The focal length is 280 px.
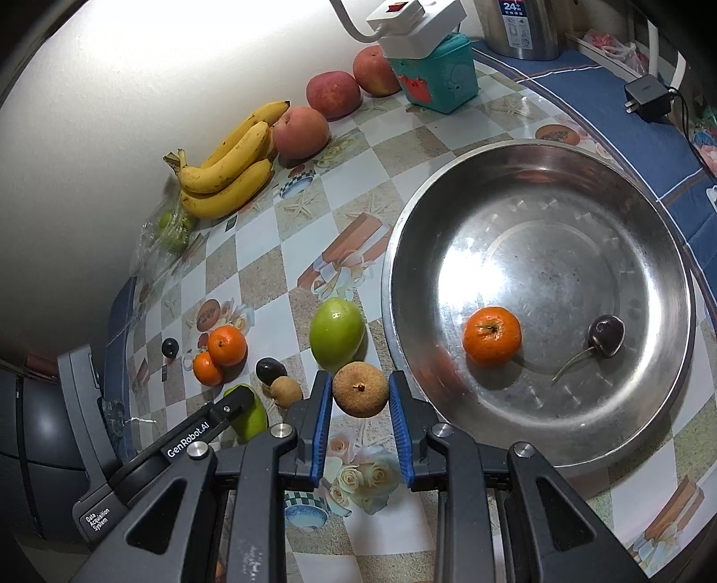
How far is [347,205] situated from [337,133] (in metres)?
0.141

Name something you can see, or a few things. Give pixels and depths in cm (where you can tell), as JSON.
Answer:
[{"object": "charger", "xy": [647, 96]}, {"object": "dark cherry", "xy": [606, 334]}, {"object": "steel bowl", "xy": [403, 250], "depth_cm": 18.4}, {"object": "power strip", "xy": [414, 22]}, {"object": "small brown round fruit", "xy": [360, 389], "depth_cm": 11.1}, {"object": "teal box", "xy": [437, 76]}]

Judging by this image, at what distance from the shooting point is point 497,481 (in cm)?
6.1

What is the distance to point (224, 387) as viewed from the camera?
0.263 m

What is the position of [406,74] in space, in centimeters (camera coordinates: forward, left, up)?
(21.3, -5.4, 25.3)

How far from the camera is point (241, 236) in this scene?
1.038ft

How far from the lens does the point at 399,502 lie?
15.9 cm

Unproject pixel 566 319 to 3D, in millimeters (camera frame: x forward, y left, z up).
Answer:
(147, -141, -8)

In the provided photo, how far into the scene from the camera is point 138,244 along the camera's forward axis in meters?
0.429

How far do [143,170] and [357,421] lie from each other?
561 millimetres

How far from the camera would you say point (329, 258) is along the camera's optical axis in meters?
0.247

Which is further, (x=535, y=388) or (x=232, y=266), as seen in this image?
(x=232, y=266)

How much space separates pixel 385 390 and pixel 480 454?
5.5cm

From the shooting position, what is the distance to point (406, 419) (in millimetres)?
84

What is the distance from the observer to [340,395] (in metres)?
0.111

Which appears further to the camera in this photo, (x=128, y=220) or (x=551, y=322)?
(x=128, y=220)

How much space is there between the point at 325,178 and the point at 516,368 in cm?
26.4

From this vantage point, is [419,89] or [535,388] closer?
[535,388]
